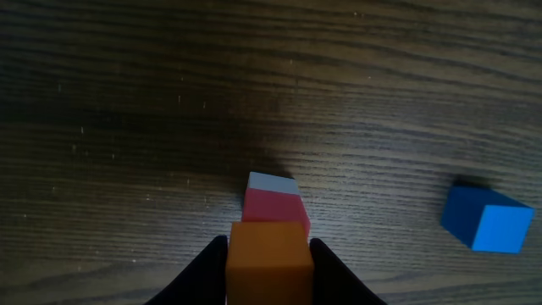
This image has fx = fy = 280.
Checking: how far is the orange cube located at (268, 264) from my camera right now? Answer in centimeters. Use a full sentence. The distance between the lens and the orange cube located at (268, 264) is 8.2 centimeters.
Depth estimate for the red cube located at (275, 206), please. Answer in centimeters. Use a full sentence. Seen from the camera, the red cube located at (275, 206) lies at a depth of 12.0 centimeters.
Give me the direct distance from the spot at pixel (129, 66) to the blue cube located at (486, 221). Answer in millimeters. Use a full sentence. Between the spot at pixel (129, 66) and the blue cube located at (486, 221), the distance is 195 millimeters.
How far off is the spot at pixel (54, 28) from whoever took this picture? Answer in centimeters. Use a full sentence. The spot at pixel (54, 28) is at a depth of 13.1 centimeters.
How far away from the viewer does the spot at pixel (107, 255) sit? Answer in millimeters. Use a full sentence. Relative to the camera, the spot at pixel (107, 255) sits at a depth of 162 millimeters.
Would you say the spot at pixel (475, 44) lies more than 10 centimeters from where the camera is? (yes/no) Yes
